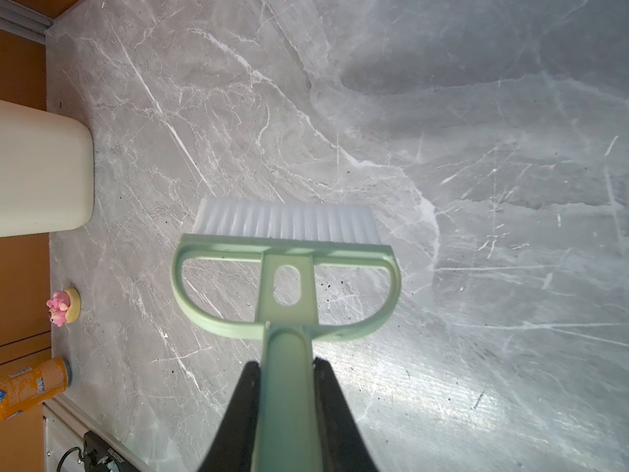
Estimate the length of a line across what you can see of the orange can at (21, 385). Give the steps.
Actual span ~ 6.4 cm
Endpoints: (16, 372), (31, 407)
Span in pixels = sqrt((31 - 16)**2 + (407 - 372)**2) = 38 px
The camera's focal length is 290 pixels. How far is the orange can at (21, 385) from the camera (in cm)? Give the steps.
Distance = focal length * actual span / span in pixels = 290 * 6.4 / 38 = 48.8 cm
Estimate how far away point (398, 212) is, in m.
0.235
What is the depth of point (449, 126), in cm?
21.5
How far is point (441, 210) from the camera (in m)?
0.218
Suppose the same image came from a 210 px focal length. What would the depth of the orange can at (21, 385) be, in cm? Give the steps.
Distance = focal length * actual span / span in pixels = 210 * 6.4 / 38 = 35.4 cm
